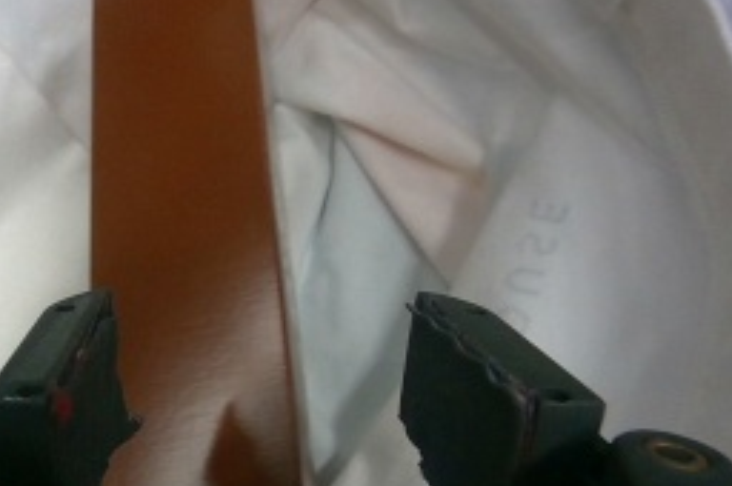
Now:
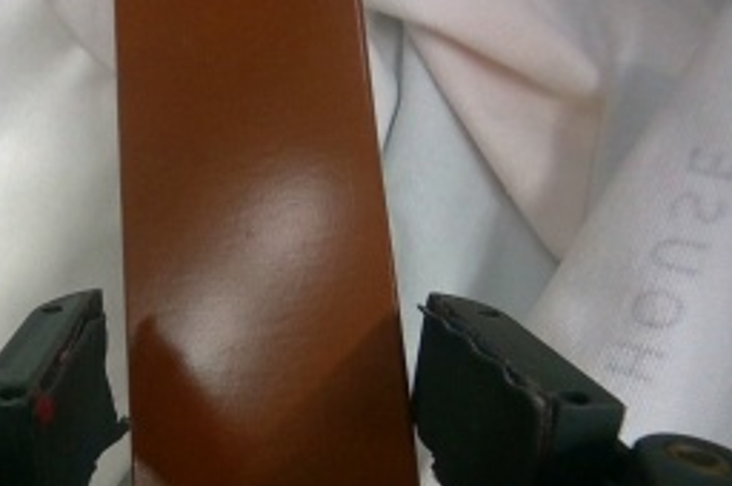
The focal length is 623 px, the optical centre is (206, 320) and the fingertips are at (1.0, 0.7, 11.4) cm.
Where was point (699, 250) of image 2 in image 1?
[539, 276]
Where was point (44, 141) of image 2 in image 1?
[45, 213]
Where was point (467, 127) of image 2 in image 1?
[385, 197]
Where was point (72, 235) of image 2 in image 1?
[65, 287]
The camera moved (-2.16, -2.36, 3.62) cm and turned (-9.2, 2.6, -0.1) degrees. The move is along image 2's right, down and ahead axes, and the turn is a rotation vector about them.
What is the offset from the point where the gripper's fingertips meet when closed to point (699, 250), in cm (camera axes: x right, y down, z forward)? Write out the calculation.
Same point in image 1: (539, 276)
Lens distortion: small
Corrected for the turn = (539, 276) rotated by (9.2, -2.6, 0.1) degrees = (511, 176)
Shift in x = 511 - 699 = -188 px
Pixels from centre = 511 - 206 = 305 px
Depth = (focal length × move right - pixels from centre × move ahead) / shift = (623 × (-2.16) - 305 × 3.62) / (-188) = (-1345.68 - 1104.1) / (-188) = -2449.78 / (-188) = 13.0 cm
Right of the camera = (x - centre x) × depth / focal length = (699 - 206) × 13.0 / 623 = 10.3 cm
Down from the camera = (y - centre y) × depth / focal length = (250 - 320) × 13.0 / 623 = -1.5 cm
Offset = (right, down, depth) - fingertips = (10.3, -1.5, 13.0) - (1.0, 0.7, 11.4) = (9.3, -2.2, 1.6) cm
Would closing now pinch that exact spot? no
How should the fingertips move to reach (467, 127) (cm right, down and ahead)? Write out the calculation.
Same point in image 1: (385, 197)
Lens distortion: small
Corrected for the turn = (385, 197) rotated by (9.2, -2.6, 0.1) degrees = (362, 91)
Shift in x = 362 - 467 = -105 px
Pixels from centre = 362 - 206 = 156 px
Depth = (focal length × move right - pixels from centre × move ahead) / shift = (623 × (-2.16) - 156 × 3.62) / (-105) = (-1345.68 - 564.72) / (-105) = -1910.4 / (-105) = 18.2 cm
Right of the camera = (x - centre x) × depth / focal length = (467 - 206) × 18.2 / 623 = 7.6 cm
Down from the camera = (y - centre y) × depth / focal length = (127 - 320) × 18.2 / 623 = -5.6 cm
Offset = (right, down, depth) - fingertips = (7.6, -5.6, 18.2) - (1.0, 0.7, 11.4) = (6.6, -6.3, 6.8) cm
Would closing now pinch that exact spot? no
